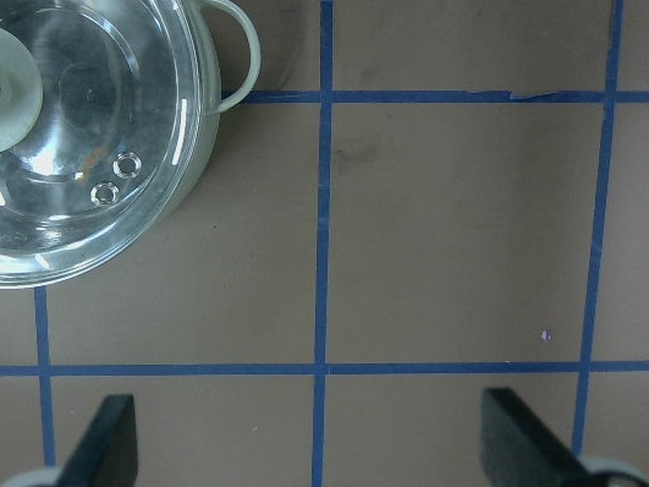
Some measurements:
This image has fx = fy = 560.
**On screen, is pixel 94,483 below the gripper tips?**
yes

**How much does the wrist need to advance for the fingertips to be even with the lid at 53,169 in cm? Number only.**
21.2

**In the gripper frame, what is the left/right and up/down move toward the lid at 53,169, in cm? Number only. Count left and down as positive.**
[14.8, -5.5]

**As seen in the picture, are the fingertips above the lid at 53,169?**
no

